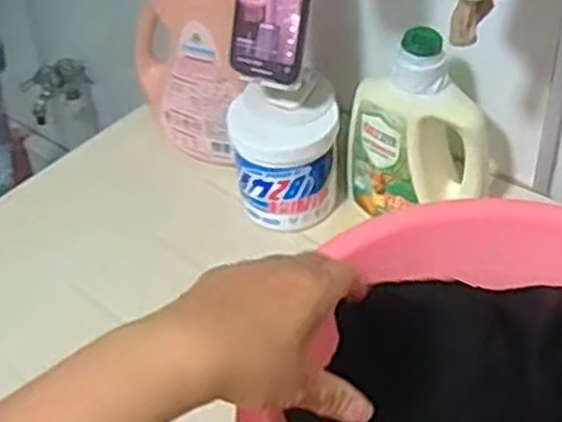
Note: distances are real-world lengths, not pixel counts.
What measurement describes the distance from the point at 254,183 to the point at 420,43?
0.237 m

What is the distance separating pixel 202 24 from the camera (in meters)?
0.799

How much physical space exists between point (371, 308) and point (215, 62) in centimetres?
36.1

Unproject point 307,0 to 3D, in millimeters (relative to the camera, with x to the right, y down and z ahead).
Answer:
(25, -197, 708)

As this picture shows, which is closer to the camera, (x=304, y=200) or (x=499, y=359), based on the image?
(x=499, y=359)

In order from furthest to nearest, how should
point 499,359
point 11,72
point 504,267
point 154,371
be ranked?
point 11,72 → point 504,267 → point 499,359 → point 154,371

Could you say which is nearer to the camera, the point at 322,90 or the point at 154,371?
the point at 154,371

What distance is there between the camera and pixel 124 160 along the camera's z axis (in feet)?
2.967

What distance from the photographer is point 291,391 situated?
40.3 centimetres

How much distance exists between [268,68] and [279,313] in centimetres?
39.2

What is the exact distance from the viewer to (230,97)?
2.752ft

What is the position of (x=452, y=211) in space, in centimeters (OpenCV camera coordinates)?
(14.5, -0.1, 65.6)

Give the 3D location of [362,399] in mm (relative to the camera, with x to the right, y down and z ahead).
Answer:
(46, 104, 447)

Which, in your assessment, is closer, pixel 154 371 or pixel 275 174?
pixel 154 371

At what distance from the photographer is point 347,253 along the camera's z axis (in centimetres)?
64.5

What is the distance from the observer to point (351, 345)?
1.889 feet

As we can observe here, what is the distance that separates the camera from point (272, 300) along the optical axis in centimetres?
40.8

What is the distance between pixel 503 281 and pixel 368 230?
0.120 m

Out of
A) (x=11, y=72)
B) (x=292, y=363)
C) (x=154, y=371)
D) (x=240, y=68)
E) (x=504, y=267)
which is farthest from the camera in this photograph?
(x=11, y=72)

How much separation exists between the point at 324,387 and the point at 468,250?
0.272 metres

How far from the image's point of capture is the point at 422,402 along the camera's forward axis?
21.14 inches

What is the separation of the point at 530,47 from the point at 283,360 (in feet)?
1.408

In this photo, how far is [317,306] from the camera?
421 millimetres
